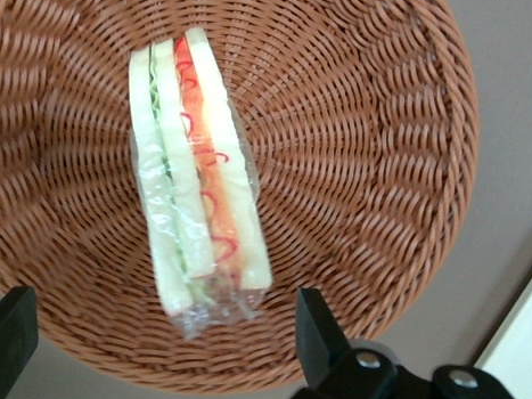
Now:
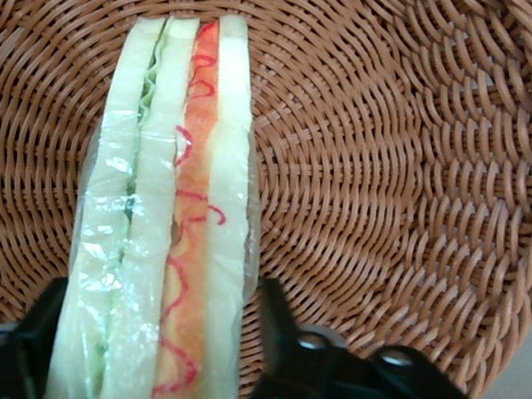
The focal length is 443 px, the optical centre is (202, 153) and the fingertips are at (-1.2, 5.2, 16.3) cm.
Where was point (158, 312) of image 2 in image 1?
[205, 222]
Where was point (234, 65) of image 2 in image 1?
[204, 61]
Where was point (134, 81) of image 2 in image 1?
[144, 95]
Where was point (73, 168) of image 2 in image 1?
[123, 170]
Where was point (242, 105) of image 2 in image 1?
[218, 85]
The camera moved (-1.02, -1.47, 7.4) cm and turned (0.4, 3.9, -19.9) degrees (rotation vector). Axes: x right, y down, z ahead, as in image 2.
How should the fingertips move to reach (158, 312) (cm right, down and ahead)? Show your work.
In image 1: (205, 222)
Lens distortion: small
Without the rotation = (205, 222) rotated by (-0.4, -3.9, 19.9) degrees = (151, 217)
Parallax in y = 217 - 312 = -95 px
Pixels from centre = 217 - 153 = 64 px
Depth = (focal length × move down - pixels from centre × move ahead) / parallax = (443 × (-1.47) - 64 × 7.4) / (-95) = (-651.21 - 473.6) / (-95) = -1124.81 / (-95) = 11.8 cm
Right of the camera = (x - centre x) × depth / focal length = (158 - 202) × 11.8 / 443 = -1.2 cm
Down from the camera = (y - centre y) × depth / focal length = (312 - 153) × 11.8 / 443 = 4.2 cm
Offset = (right, down, depth) - fingertips = (-1.2, 4.2, 11.8) - (-1.2, 5.2, 16.3) = (0.0, -1.0, -4.5) cm
Between the fingers? maybe
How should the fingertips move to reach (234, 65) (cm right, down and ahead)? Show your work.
In image 1: (204, 61)
Lens distortion: small
Without the rotation = (204, 61) rotated by (-0.4, -3.9, 19.9) degrees = (205, 65)
Parallax in x = 205 - 234 = -29 px
Pixels from centre = 205 - 202 = 3 px
Depth = (focal length × move right - pixels from centre × move ahead) / parallax = (443 × (-1.02) - 3 × 7.4) / (-29) = (-451.86 - 22.2) / (-29) = -474.06 / (-29) = 16.3 cm
Right of the camera = (x - centre x) × depth / focal length = (234 - 202) × 16.3 / 443 = 1.2 cm
Down from the camera = (y - centre y) × depth / focal length = (65 - 153) × 16.3 / 443 = -3.2 cm
Offset = (right, down, depth) - fingertips = (1.2, -3.2, 16.3) - (-1.2, 5.2, 16.3) = (2.4, -8.4, 0.0) cm
Between the fingers? no
